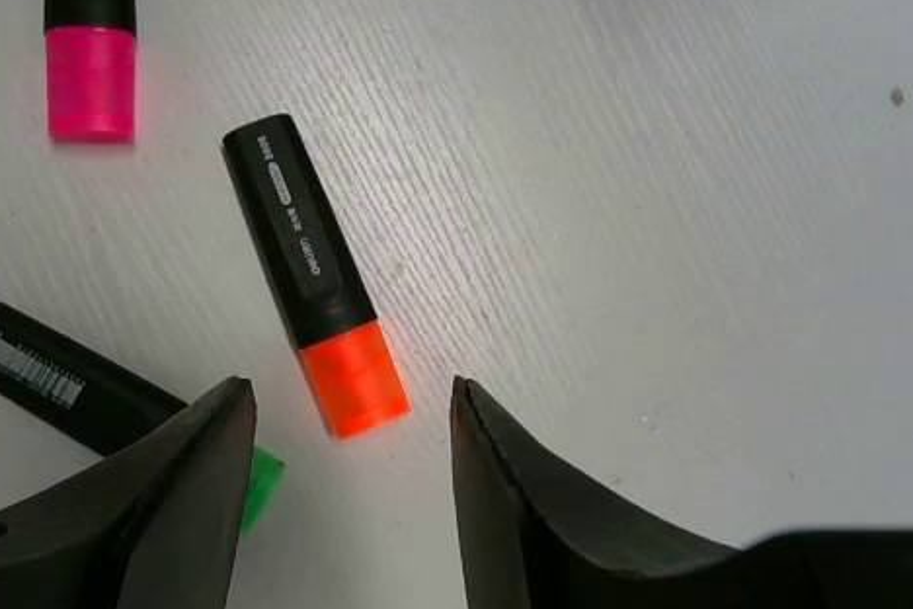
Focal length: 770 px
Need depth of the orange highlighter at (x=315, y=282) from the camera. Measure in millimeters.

242

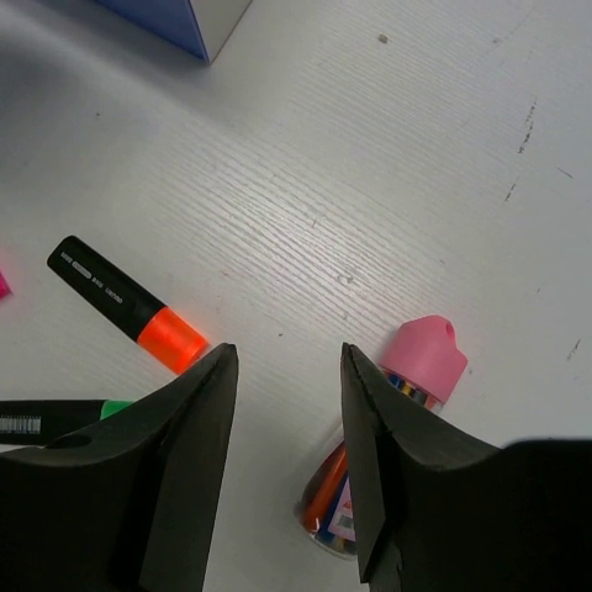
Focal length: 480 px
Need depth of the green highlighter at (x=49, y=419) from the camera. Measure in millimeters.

270

